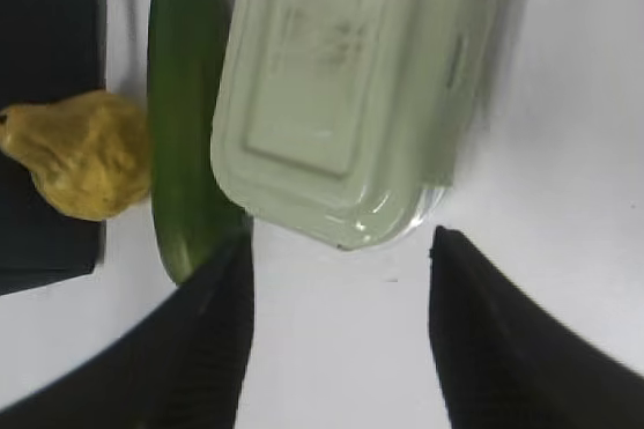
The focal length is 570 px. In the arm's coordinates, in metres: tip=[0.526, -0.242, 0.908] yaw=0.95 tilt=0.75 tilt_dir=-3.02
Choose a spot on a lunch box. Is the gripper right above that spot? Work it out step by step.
Lunch box: pixel (342, 67)
Where the gripper would land: (503, 238)
Gap right in the image ≈ -0.038 m
Gap up in the image ≈ 0.063 m
Image right, in the arm's axes = (cos(yaw), sin(yaw)) = (cos(0.95), sin(0.95)) = (0.582, 0.813)
Image up, in the arm's axes = (-sin(yaw), cos(yaw)) = (-0.813, 0.582)
Move = gap right · image right + gap up · image up = -0.038 · (0.582, 0.813) + 0.063 · (-0.813, 0.582) = (-0.073, 0.006) m
Target = tip + move = (0.526, -0.242) + (-0.073, 0.006) = (0.453, -0.236) m
Length of the move = √((-0.073)² + 0.006²) = 0.073 m
Lined up (within 0.02 m)? 0.073 ≥ 0.02, so no
